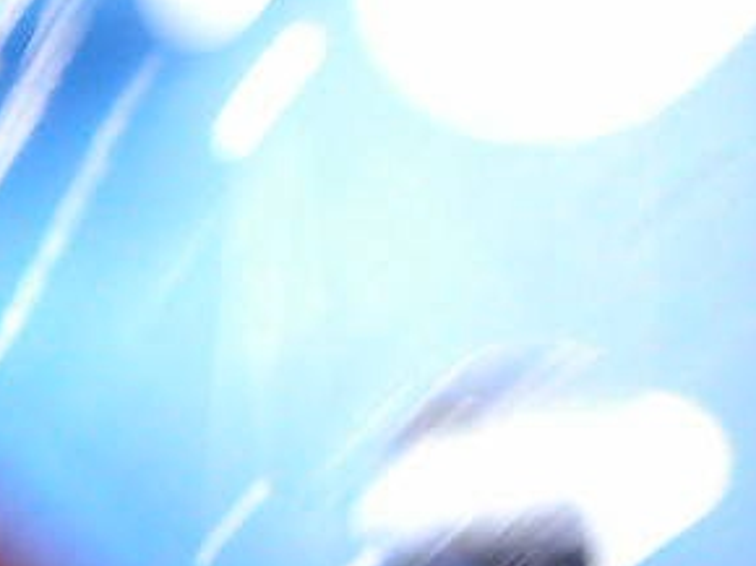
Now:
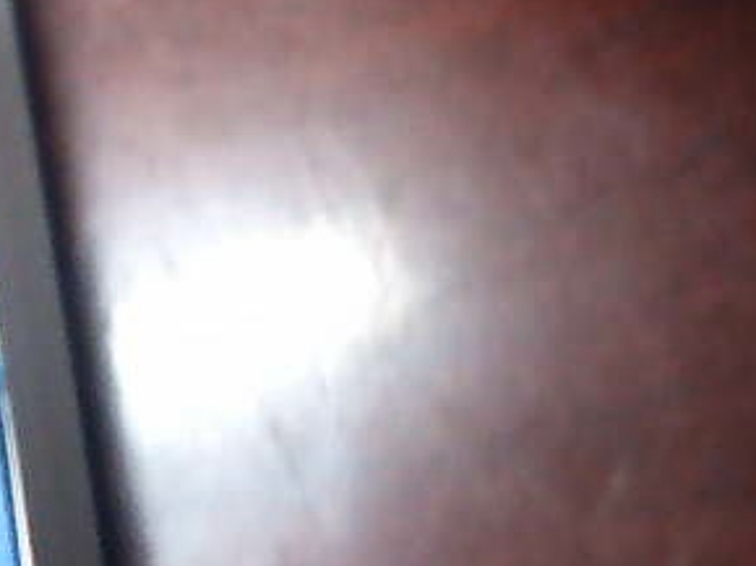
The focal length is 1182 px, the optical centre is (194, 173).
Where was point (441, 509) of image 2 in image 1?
out of view
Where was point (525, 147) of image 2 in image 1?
out of view
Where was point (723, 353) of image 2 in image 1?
out of view
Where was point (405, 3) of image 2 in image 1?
out of view
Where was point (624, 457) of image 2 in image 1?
out of view
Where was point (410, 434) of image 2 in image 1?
out of view
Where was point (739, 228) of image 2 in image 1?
out of view
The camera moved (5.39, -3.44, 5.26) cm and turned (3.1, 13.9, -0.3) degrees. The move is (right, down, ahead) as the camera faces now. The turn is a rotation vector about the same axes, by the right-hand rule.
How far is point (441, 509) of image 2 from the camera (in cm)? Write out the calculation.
Same point in image 1: out of view, so can't triangulate
Depth ~ 11.1 cm
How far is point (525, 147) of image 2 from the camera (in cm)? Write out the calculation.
Same point in image 1: out of view, so can't triangulate
Depth ~ 11.7 cm
